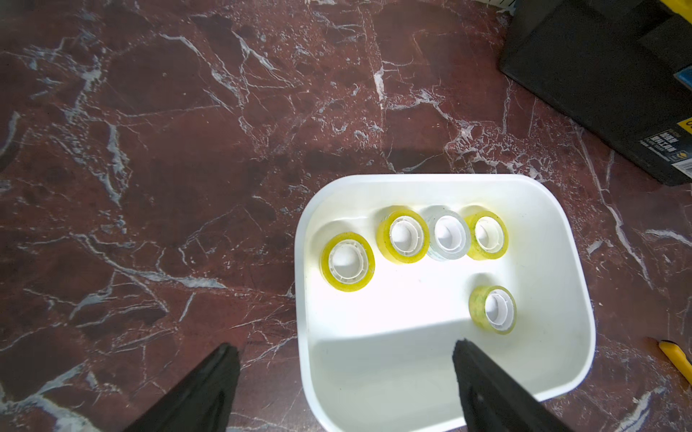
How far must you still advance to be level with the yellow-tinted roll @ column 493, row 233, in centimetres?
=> 16.0
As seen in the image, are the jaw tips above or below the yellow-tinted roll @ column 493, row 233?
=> below
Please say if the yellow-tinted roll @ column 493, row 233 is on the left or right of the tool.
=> right
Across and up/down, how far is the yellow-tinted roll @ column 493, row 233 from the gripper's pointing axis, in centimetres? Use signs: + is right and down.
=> 15.9, 4.5
